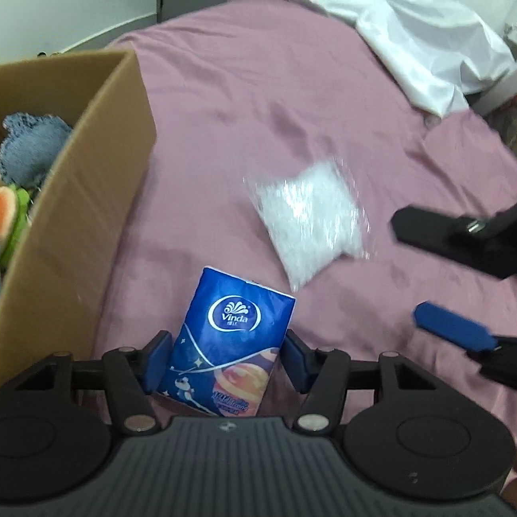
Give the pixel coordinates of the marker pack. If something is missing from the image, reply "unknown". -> unknown
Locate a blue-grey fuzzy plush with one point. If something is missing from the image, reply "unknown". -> <30, 146>
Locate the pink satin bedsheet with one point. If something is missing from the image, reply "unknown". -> <230, 119>
